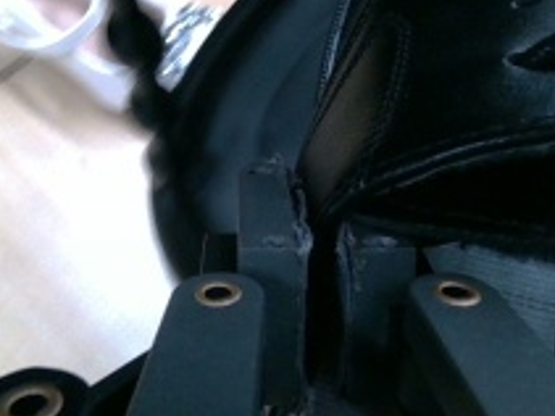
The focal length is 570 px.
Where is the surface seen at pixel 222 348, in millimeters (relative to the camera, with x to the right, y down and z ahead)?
(-6, 15, 62)

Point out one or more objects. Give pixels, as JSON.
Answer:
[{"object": "black shoe", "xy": [543, 56]}]

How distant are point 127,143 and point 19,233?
7.8cm

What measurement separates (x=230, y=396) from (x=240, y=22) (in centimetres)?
15.7

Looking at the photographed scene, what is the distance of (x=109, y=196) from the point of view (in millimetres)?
315

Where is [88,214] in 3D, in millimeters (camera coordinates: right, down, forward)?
(-104, 3, 310)

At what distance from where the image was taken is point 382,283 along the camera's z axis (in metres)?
0.080

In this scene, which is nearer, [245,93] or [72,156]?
[245,93]

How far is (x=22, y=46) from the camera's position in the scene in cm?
29.3

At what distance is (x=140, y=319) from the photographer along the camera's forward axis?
0.284 m

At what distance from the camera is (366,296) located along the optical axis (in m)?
0.080

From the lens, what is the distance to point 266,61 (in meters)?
0.197

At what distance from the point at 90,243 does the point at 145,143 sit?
0.068 m

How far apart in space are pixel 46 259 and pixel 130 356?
0.071 meters

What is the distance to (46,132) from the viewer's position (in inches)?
13.15

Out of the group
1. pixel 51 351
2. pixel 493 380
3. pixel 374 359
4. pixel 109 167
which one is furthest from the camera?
pixel 109 167

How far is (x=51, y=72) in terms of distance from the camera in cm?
35.5
